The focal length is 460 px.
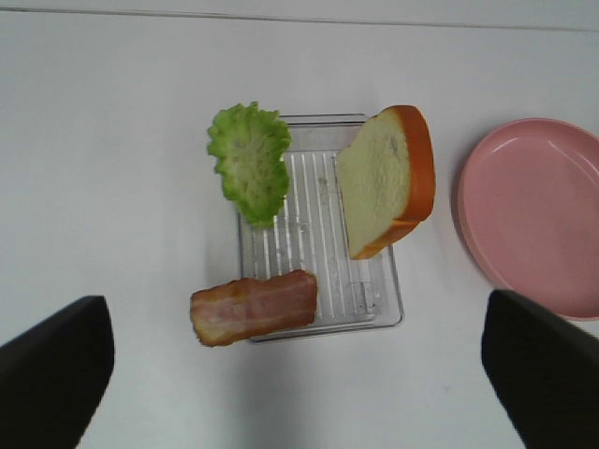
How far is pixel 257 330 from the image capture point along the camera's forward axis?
36.2cm

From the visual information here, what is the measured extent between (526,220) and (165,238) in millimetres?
362

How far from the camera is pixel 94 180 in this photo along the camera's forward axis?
426 mm

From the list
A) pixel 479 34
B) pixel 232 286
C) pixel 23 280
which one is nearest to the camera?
pixel 232 286

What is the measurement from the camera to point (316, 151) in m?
0.473

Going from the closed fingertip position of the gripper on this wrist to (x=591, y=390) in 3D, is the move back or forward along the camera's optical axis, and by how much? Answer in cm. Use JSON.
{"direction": "back", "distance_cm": 3.9}

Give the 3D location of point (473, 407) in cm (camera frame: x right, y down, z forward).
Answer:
(15.8, 18.3, 41.9)

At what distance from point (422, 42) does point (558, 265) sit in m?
0.284

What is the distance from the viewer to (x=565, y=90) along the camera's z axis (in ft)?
1.805

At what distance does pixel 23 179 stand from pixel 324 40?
33.4 cm

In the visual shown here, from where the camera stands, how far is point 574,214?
492 millimetres

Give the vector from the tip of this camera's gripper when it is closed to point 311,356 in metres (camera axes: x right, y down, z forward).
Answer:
(0.012, 0.104, 0.288)

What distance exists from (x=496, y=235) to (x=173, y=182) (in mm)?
324

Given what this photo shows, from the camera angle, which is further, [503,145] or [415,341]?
[503,145]

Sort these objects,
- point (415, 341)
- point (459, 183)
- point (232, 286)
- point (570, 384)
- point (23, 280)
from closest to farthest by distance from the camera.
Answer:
point (570, 384), point (232, 286), point (23, 280), point (415, 341), point (459, 183)

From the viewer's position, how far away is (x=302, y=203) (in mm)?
452

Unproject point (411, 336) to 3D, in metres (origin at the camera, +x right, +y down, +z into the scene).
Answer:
(0.105, 0.123, 0.430)

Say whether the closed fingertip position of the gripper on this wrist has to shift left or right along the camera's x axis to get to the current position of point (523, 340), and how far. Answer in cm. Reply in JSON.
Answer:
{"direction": "right", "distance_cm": 5.0}

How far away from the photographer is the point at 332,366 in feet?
1.345

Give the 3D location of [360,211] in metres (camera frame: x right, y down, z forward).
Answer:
(0.056, 0.007, 0.410)

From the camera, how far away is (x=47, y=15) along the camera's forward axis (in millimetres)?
471

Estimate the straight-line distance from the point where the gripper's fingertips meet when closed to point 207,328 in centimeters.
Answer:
23.4

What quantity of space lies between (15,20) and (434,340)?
1.689ft

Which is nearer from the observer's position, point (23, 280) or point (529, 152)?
point (23, 280)

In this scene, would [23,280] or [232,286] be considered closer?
[232,286]

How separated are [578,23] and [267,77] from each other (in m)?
0.410

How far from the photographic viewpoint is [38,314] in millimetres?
384
